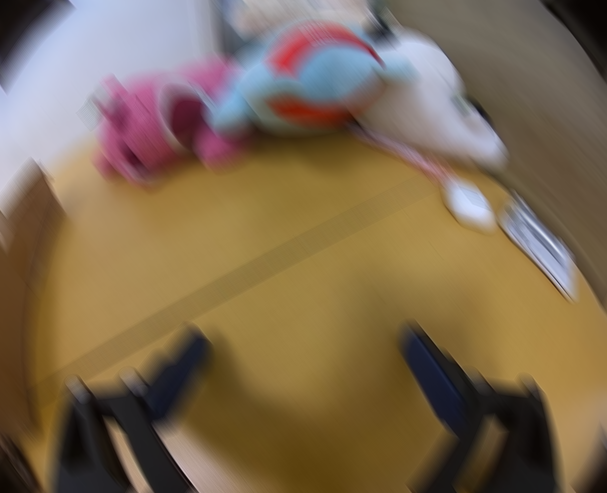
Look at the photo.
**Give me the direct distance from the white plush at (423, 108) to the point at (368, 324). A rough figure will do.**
They're about 20 cm apart.

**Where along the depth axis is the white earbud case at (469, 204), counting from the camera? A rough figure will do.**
16 cm or so.

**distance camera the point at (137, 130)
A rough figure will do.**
The depth is 16 cm.

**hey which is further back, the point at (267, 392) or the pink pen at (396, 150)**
My answer is the pink pen at (396, 150).

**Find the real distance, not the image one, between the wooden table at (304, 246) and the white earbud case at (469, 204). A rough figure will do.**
About 14 cm, straight-line.

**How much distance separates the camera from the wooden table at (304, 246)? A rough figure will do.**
It's 15 cm away.

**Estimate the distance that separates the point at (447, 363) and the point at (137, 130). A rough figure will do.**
28 cm

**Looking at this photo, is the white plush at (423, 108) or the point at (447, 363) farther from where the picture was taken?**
the white plush at (423, 108)

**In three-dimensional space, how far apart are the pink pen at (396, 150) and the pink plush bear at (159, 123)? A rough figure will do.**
About 24 cm, straight-line.

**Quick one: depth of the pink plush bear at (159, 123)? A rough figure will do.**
The pink plush bear at (159, 123) sits about 17 cm away.

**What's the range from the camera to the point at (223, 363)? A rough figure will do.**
10 cm.

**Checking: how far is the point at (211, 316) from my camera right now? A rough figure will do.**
Roughly 12 cm from the viewpoint.

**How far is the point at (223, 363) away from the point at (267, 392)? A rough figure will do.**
Just about 3 cm.

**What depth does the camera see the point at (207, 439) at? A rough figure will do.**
The camera is 8 cm from the point at (207, 439).

